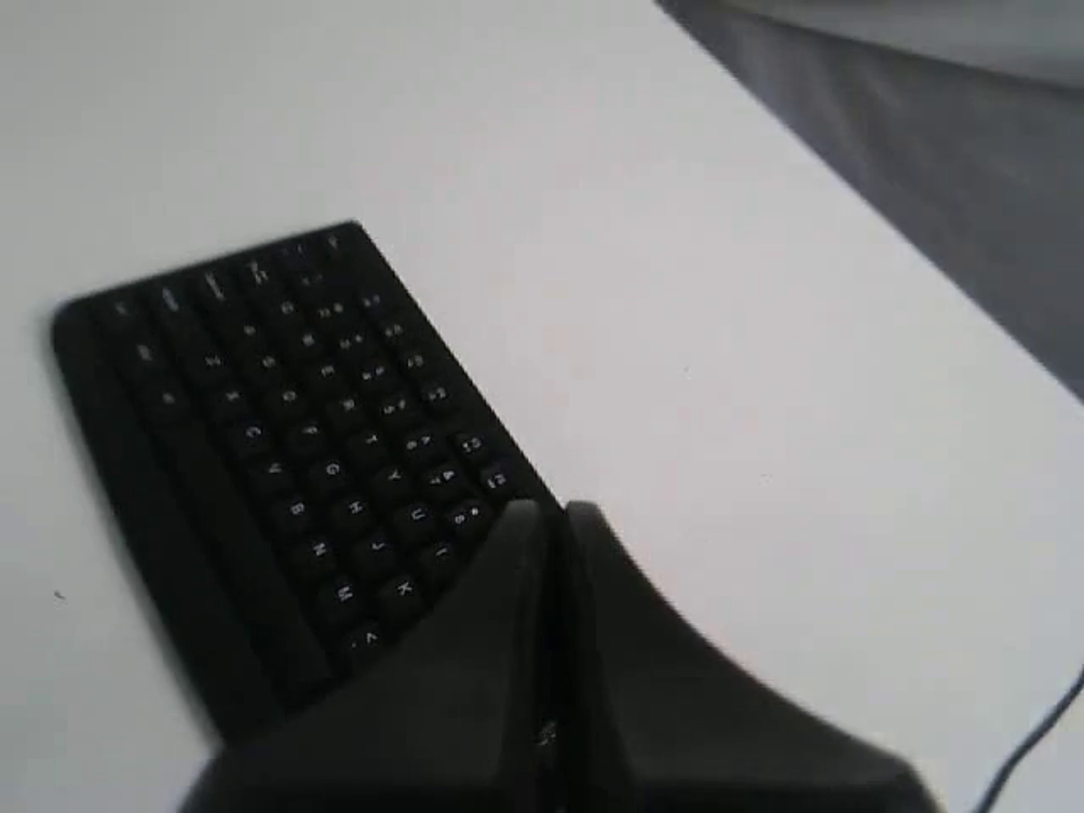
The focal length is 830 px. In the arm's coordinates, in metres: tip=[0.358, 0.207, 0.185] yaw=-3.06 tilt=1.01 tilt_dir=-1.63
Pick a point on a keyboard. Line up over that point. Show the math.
Keyboard: at (271, 441)
Where the gripper would land: below the picture
Gap right in the picture ≈ -0.065 m
Gap up in the picture ≈ 0.132 m
Picture right, in the arm's axes = (cos(yaw), sin(yaw)) = (cos(-3.06), sin(-3.06)) = (-0.997, -0.082)
Picture up, in the arm's axes = (-sin(yaw), cos(yaw)) = (0.082, -0.997)
Move = gap right * picture right + gap up * picture up = -0.065 * (-0.997, -0.082) + 0.132 * (0.082, -0.997) = (0.076, -0.126) m
Target = tip + move = (0.358, 0.207) + (0.076, -0.126) = (0.434, 0.081) m
Length of the move = sqrt(0.076^2 + (-0.126)^2) = 0.147 m
Lined up before the move (within 0.02 m)? 0.147 >= 0.02, so no
